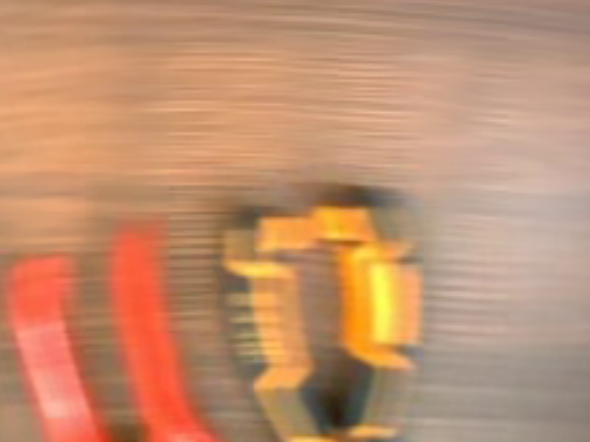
Input: If I'm looking through this camera, how far away is point (398, 9) (mm)? No need to be exact.
Output: about 296 mm
Input: What distance is point (504, 236) from the camera at (mm)? No need to be exact.
Output: about 315 mm
Input: In three-dimensional space, how far apart are point (461, 377) and point (212, 400) (mm)? No need to be exact.
Output: about 87 mm
